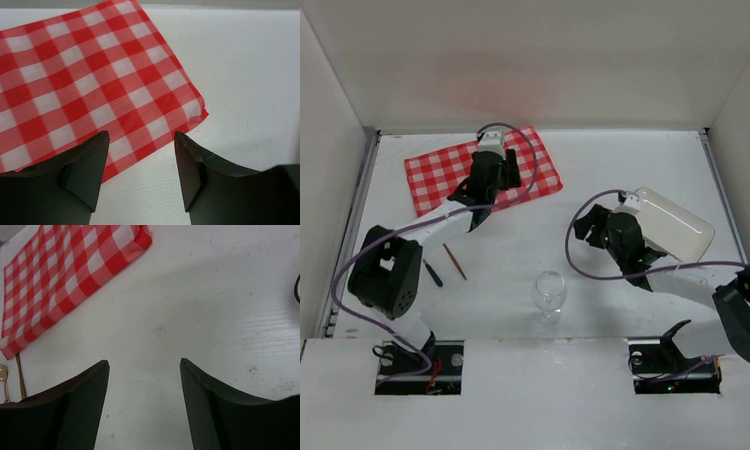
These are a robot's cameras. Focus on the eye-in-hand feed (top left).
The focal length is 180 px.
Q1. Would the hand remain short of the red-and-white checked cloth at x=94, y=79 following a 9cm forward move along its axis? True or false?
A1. True.

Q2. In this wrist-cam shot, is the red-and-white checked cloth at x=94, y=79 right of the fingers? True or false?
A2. False.

